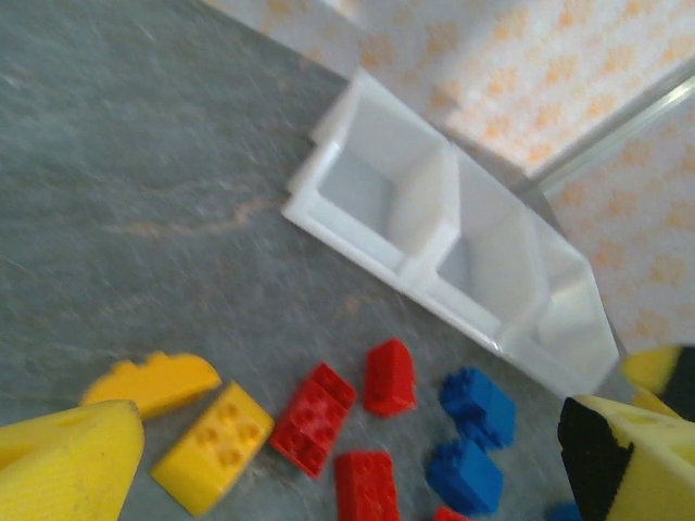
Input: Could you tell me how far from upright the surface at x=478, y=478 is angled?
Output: Around 88°
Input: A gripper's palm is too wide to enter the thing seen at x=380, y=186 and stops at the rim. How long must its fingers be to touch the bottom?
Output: Around 7.7cm
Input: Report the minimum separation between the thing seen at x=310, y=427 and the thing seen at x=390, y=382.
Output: Around 2.1cm
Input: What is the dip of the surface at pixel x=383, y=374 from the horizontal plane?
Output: Around 90°
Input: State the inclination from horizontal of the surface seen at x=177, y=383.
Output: Around 2°
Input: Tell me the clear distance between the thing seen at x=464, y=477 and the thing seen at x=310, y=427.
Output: Around 8.1cm
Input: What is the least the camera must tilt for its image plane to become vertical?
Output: Around 39°
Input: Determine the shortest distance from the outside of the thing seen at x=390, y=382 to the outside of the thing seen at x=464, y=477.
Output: Around 4.2cm
